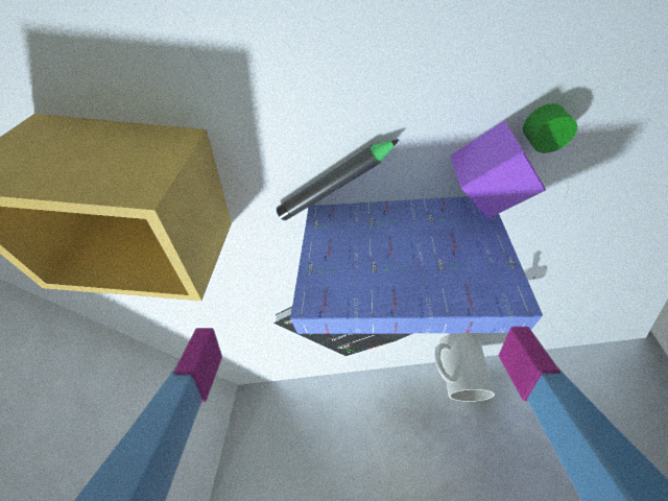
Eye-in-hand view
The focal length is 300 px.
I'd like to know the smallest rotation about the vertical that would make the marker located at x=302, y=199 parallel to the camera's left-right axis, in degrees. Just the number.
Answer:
39
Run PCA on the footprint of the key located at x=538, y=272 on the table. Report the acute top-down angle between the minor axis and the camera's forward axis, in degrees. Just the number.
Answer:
68
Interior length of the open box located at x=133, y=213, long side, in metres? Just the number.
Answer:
0.13
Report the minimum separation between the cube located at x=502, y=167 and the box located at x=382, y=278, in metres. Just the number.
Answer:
0.01
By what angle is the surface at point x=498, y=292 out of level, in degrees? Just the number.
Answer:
90
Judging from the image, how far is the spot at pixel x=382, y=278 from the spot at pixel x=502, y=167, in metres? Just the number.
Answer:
0.12
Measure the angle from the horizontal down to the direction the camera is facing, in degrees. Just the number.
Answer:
40
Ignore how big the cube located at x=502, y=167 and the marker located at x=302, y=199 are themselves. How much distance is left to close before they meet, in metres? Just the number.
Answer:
0.05
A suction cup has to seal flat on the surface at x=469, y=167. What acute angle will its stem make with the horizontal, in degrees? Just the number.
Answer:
0
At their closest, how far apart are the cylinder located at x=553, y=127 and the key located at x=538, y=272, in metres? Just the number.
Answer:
0.16
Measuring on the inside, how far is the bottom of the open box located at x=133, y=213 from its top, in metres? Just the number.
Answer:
0.09
